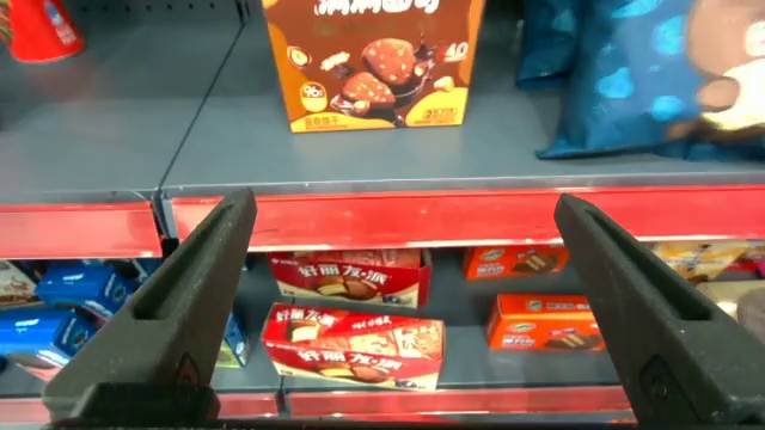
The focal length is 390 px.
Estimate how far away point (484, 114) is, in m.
0.318
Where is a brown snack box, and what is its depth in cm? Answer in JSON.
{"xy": [336, 344], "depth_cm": 49.6}
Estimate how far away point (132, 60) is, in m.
0.388
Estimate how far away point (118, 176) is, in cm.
27.8
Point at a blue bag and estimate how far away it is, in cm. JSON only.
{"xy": [667, 81], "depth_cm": 22.9}
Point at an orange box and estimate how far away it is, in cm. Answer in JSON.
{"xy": [538, 321], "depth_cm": 53.5}
